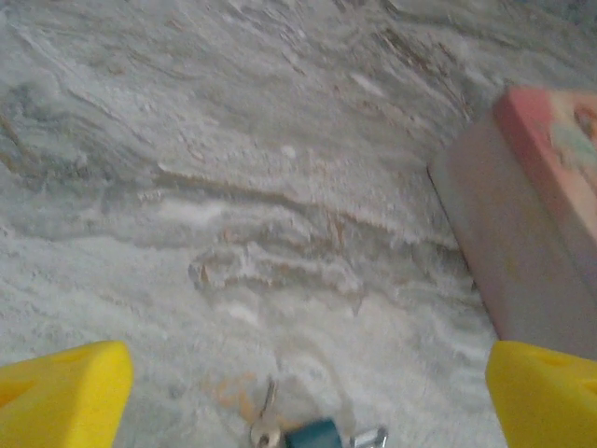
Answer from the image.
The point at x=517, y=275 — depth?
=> About 23.1 cm
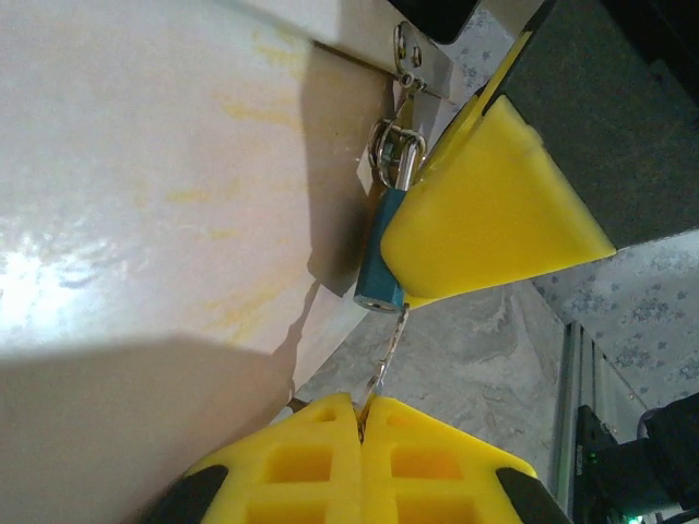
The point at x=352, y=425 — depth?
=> About 7.6 cm
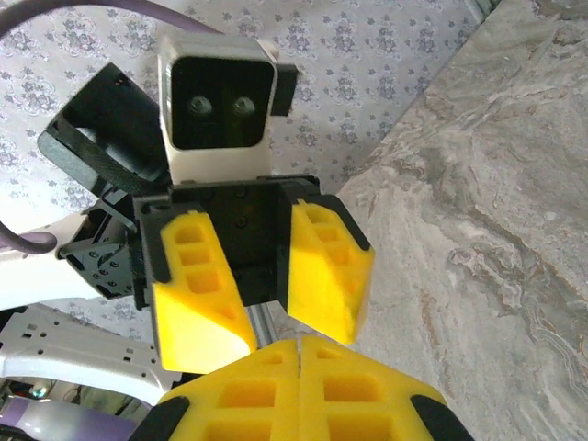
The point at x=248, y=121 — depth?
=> About 14.9 cm
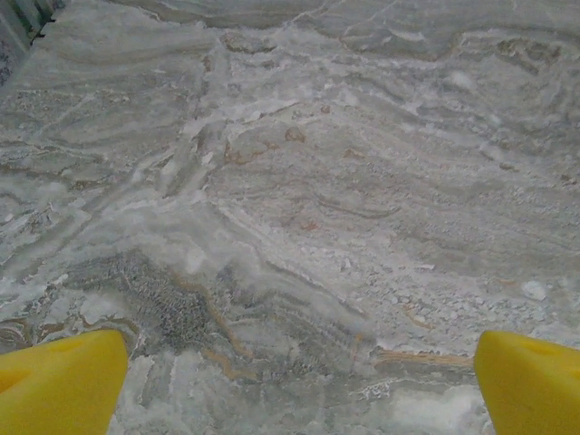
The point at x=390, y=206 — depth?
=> About 20.9 cm
